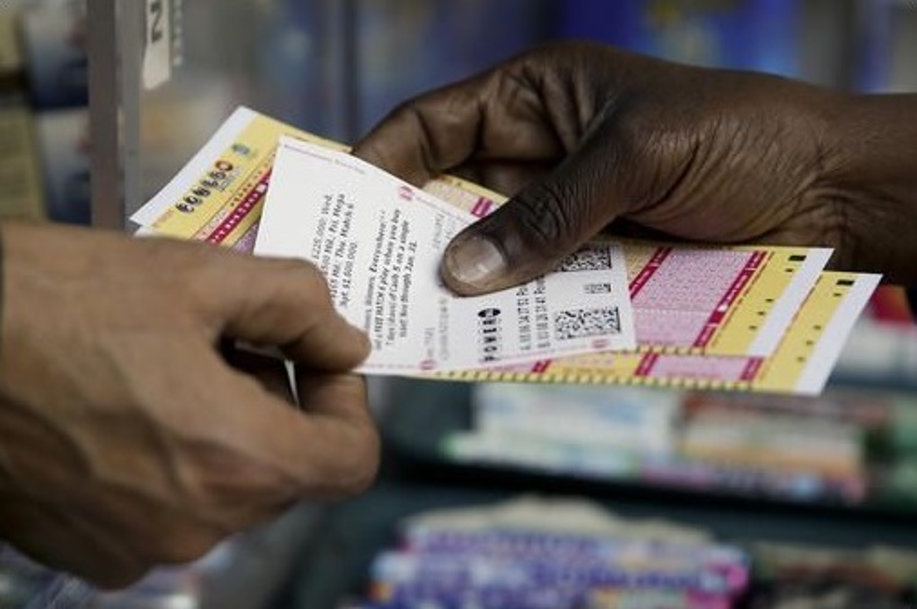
How long is the white lottery ticket at 406,280 in reality? Answer: approximately 110 mm
How much distance separates the camera from the white lottery ticket at 406,280? Answer: approximately 667 mm
Find the depth of the yellow lottery ticket at 722,370. Answer: approximately 628 mm
